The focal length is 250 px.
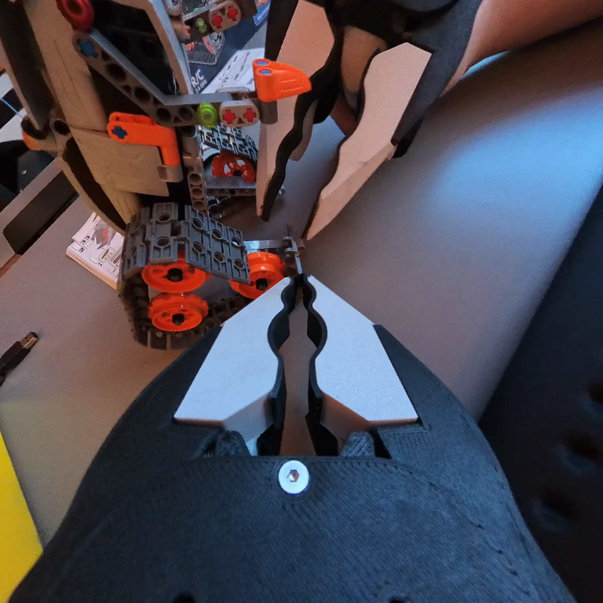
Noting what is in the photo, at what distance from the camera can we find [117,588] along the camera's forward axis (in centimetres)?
3.8

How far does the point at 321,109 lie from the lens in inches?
6.44

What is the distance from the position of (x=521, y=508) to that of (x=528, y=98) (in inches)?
9.92

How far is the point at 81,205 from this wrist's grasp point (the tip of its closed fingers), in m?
0.365

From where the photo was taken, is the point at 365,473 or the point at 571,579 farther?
the point at 571,579

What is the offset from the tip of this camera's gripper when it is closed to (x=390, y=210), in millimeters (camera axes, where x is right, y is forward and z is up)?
(64, 29, 51)

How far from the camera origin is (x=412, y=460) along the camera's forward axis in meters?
0.056

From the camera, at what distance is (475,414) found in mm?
122

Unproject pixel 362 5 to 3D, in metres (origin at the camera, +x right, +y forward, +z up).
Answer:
(0.029, 0.121, 0.141)

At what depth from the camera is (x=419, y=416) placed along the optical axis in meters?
0.065

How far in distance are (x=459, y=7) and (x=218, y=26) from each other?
11.2 cm

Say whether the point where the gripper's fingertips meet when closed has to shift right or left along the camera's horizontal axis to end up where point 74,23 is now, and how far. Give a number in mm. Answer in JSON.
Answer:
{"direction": "left", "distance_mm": 66}

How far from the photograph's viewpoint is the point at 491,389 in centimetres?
12.3

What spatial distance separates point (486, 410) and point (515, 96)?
224 millimetres

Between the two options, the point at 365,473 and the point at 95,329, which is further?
the point at 95,329

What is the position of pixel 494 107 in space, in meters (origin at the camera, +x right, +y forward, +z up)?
(0.143, 0.188, 0.144)

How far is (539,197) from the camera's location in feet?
0.499

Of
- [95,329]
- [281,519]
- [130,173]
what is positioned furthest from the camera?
[95,329]

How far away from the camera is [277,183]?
0.145 m

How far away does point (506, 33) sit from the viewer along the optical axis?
0.175 meters

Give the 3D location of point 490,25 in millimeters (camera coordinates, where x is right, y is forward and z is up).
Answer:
(124, 167, 182)

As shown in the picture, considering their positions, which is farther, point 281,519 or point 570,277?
point 570,277

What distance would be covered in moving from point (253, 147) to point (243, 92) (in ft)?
0.431

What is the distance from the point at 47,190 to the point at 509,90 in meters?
0.587

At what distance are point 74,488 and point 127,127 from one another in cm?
22.8

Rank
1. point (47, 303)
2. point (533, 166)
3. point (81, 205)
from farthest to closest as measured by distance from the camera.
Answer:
point (81, 205) → point (47, 303) → point (533, 166)

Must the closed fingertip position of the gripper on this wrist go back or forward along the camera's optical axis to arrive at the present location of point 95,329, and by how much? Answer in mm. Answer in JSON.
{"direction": "forward", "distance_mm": 78}
